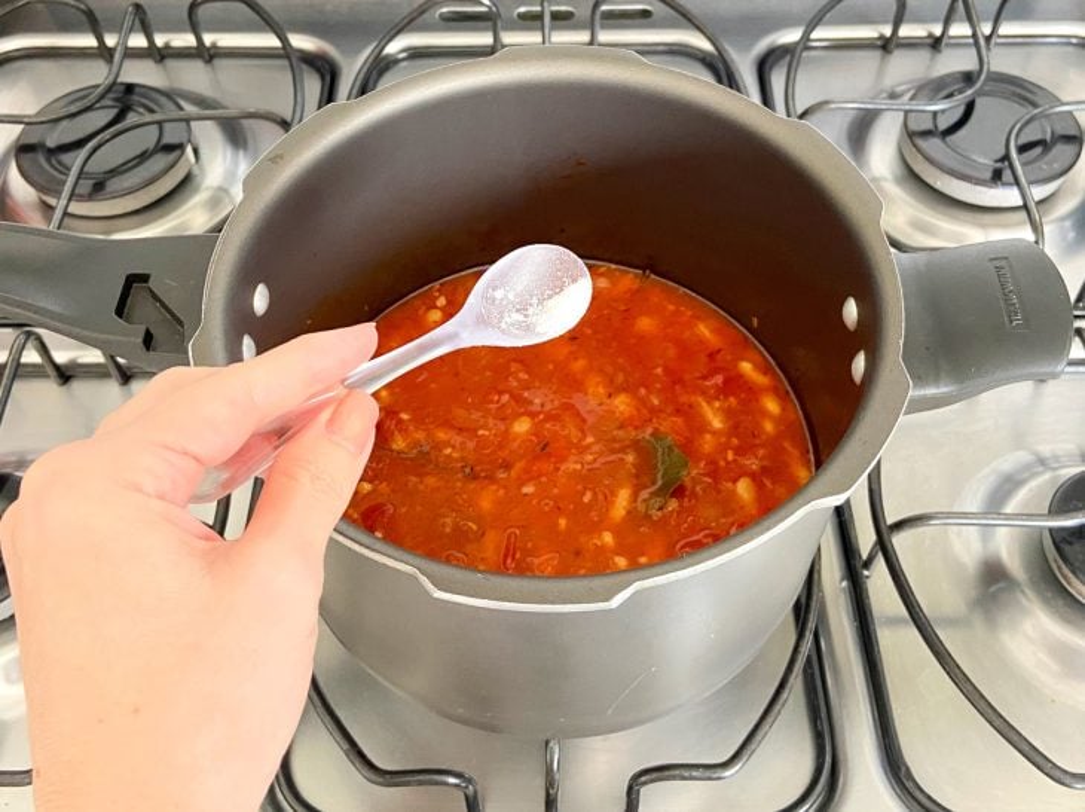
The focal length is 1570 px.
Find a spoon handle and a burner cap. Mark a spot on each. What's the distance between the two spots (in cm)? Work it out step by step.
Spoon handle: at (314, 406), depth ≈ 40.7 cm
Burner cap: at (116, 159), depth ≈ 58.1 cm
Offset in the image plane ≈ 13.4 cm
Depth offset = 58.1 − 40.7 = 17.4 cm
Total distance = √(offset in the image plane² + depth offset²) = √(13.4² + 17.4²) = 22.0 cm
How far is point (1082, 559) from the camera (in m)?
0.490
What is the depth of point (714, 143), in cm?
49.5
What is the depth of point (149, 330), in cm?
44.7
